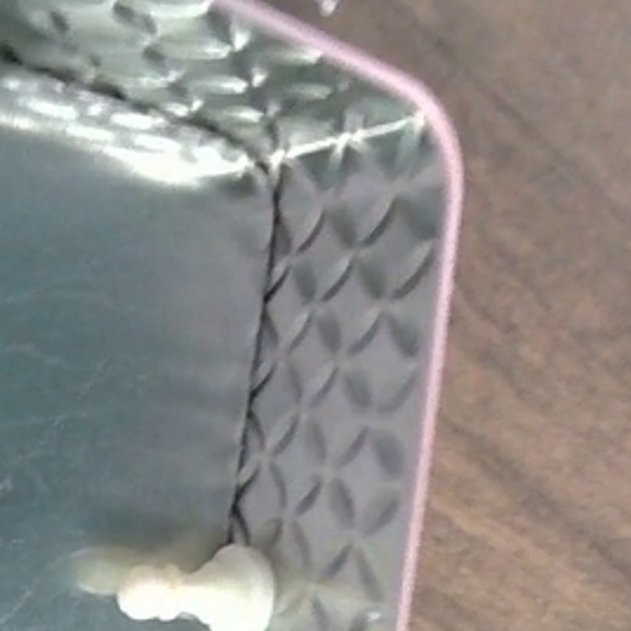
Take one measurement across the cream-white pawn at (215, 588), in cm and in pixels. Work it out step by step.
Real size ≈ 2.3 cm
Edge pixels: (132, 567), (273, 604)
Size in pixels = sqrt((273 - 132)^2 + (604 - 567)^2) = 146 px
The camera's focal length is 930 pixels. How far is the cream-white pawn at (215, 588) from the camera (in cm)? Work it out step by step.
Depth = focal length * real size / size in pixels = 930 * 2.3 / 146 = 14.7 cm
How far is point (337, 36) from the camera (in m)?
0.18
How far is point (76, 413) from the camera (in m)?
0.15
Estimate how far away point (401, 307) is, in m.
0.13
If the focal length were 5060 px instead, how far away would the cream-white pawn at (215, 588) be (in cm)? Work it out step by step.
Depth = focal length * real size / size in pixels = 5060 * 2.3 / 146 = 79.7 cm
